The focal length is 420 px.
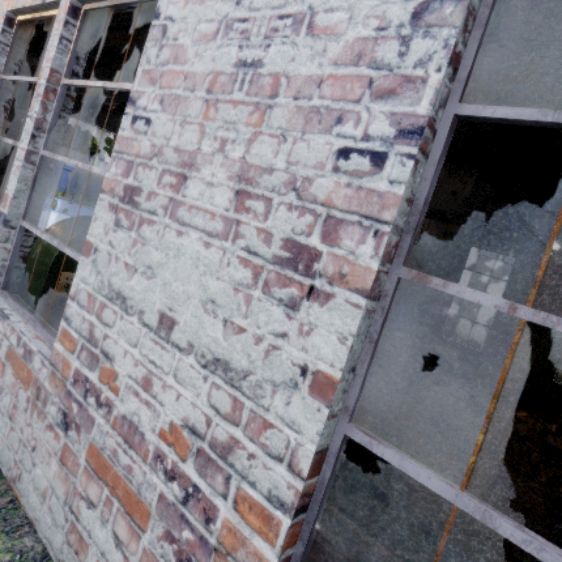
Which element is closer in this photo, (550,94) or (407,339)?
(550,94)

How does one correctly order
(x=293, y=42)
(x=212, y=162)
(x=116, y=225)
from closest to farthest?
(x=293, y=42), (x=212, y=162), (x=116, y=225)

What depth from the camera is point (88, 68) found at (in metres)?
6.95

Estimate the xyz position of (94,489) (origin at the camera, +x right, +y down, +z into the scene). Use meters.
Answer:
(-1.22, 1.38, 2.97)

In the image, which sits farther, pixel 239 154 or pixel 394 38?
pixel 239 154

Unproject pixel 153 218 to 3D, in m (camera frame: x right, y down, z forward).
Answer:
(-0.86, -0.43, 2.94)

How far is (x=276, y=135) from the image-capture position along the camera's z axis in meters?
2.30

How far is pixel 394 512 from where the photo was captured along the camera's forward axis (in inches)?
186

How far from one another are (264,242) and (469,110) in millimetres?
1177

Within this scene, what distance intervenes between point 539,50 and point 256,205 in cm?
271

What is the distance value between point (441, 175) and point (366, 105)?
9.93ft

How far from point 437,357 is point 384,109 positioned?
12.3 metres

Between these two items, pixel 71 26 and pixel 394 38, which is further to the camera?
pixel 71 26

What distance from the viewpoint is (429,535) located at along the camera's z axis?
4333 millimetres

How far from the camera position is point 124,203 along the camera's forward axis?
319cm

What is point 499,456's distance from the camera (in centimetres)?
732

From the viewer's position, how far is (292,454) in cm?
199

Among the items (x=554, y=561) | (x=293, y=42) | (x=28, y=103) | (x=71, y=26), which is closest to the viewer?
(x=554, y=561)

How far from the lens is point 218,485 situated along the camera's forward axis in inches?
88.9

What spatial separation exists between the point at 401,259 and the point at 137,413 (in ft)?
6.38

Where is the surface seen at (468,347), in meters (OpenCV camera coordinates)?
(6.02, 2.09, 12.95)

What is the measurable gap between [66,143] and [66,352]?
4703cm

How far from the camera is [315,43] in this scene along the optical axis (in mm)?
2193
